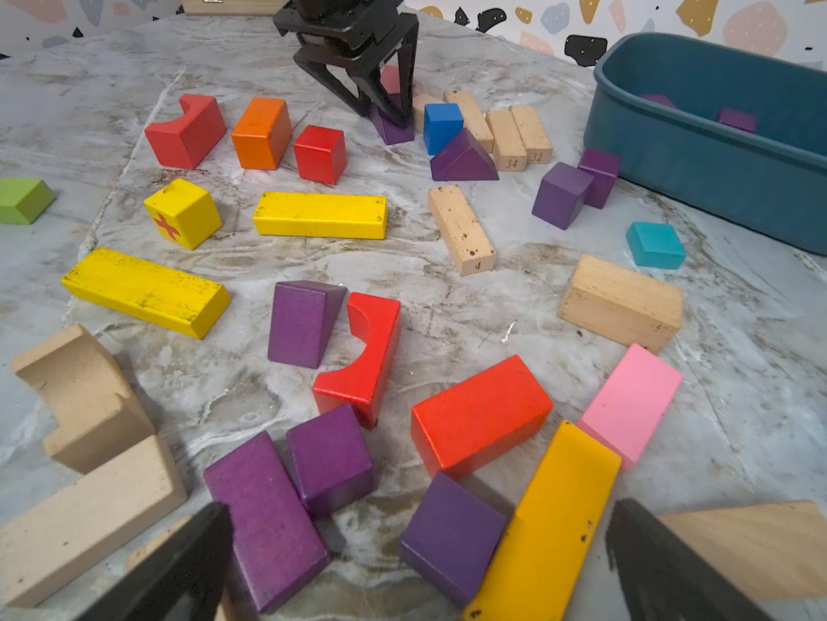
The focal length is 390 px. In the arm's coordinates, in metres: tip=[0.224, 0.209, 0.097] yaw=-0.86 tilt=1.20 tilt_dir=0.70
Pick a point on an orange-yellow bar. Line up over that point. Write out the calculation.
Orange-yellow bar: pixel (546, 531)
Spot straight below the gripper: (420, 566)
Error right in the picture ≈ 0.050 m
Error up in the picture ≈ 0.014 m
Picture right, in the arm's axes = (cos(yaw), sin(yaw)) = (cos(-0.86), sin(-0.86)) = (0.652, -0.758)
Picture up, in the arm's axes = (-sin(yaw), cos(yaw)) = (0.758, 0.652)
Move = error right × picture right + error up × picture up = 0.050 × (0.652, -0.758) + 0.014 × (0.758, 0.652) = (0.043, -0.029) m
Target = tip + move = (0.224, 0.209) + (0.043, -0.029) = (0.267, 0.180) m
Length of the move = √(0.043² + (-0.029)²) = 0.052 m
Lined up already (within 0.02 m)? 0.052 ≥ 0.02, so no
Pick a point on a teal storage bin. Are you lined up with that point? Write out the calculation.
Teal storage bin: pixel (773, 187)
Spot straight below the gripper: (420, 566)
Error right in the picture ≈ 0.244 m
Error up in the picture ≈ 0.212 m
Picture right, in the arm's axes = (cos(yaw), sin(yaw)) = (cos(-0.86), sin(-0.86)) = (0.652, -0.758)
Picture up, in the arm's axes = (-sin(yaw), cos(yaw)) = (0.758, 0.652)
Move = error right × picture right + error up × picture up = 0.244 × (0.652, -0.758) + 0.212 × (0.758, 0.652) = (0.320, -0.047) m
Target = tip + move = (0.224, 0.209) + (0.320, -0.047) = (0.544, 0.162) m
Length of the move = √(0.320² + (-0.047)²) = 0.323 m
Lined up (within 0.02 m)? 0.323 ≥ 0.02, so no
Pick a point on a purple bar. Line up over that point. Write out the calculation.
Purple bar: pixel (268, 520)
Spot straight below the gripper: (420, 566)
Error right in the picture ≈ -0.060 m
Error up in the picture ≈ 0.016 m
Picture right, in the arm's axes = (cos(yaw), sin(yaw)) = (cos(-0.86), sin(-0.86)) = (0.652, -0.758)
Picture up, in the arm's axes = (-sin(yaw), cos(yaw)) = (0.758, 0.652)
Move = error right × picture right + error up × picture up = -0.060 × (0.652, -0.758) + 0.016 × (0.758, 0.652) = (-0.027, 0.056) m
Target = tip + move = (0.224, 0.209) + (-0.027, 0.056) = (0.197, 0.265) m
Length of the move = √((-0.027)² + 0.056²) = 0.062 m
Lined up already (within 0.02 m)? 0.062 ≥ 0.02, so no
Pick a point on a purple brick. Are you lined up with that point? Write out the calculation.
Purple brick: pixel (391, 129)
Spot straight below the gripper: (420, 566)
Error right in the picture ≈ -0.030 m
Error up in the picture ≈ 0.315 m
Picture right, in the arm's axes = (cos(yaw), sin(yaw)) = (cos(-0.86), sin(-0.86)) = (0.652, -0.758)
Picture up, in the arm's axes = (-sin(yaw), cos(yaw)) = (0.758, 0.652)
Move = error right × picture right + error up × picture up = -0.030 × (0.652, -0.758) + 0.315 × (0.758, 0.652) = (0.219, 0.228) m
Target = tip + move = (0.224, 0.209) + (0.219, 0.228) = (0.443, 0.437) m
Length of the move = √(0.219² + 0.228²) = 0.316 m
Lined up (within 0.02 m)? 0.316 ≥ 0.02, so no
